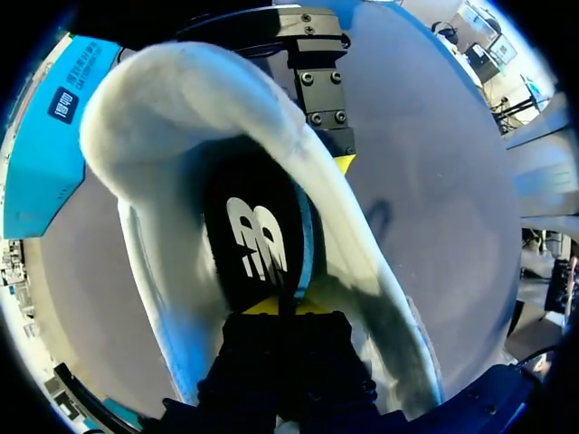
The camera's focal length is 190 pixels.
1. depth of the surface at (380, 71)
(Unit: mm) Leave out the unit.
139
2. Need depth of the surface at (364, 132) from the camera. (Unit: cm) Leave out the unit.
13.7
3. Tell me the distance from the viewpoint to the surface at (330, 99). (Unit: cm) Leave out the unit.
7.4
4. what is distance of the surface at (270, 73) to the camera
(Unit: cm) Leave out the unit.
13.8
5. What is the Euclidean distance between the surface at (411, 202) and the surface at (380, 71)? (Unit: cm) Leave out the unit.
14.4
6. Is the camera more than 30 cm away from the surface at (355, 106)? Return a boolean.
false
